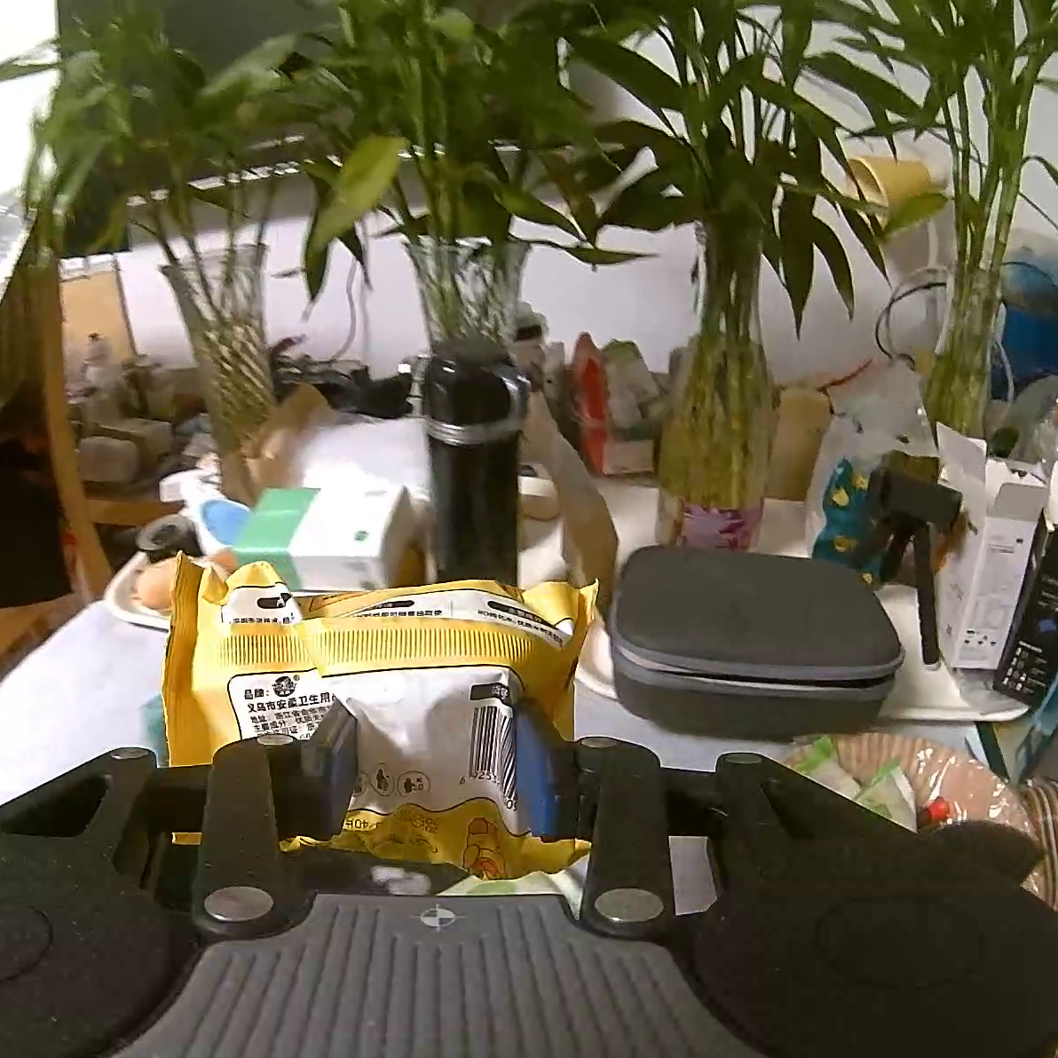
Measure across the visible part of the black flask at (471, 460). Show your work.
Actual size ≈ 5.9 cm
Edges: (429, 458), (518, 463)
Size in pixels = √((518 − 429)² + (463 − 458)²) = 89 px
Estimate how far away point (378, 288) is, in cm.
111.0
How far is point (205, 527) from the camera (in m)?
0.643
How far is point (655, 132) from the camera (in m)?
0.457
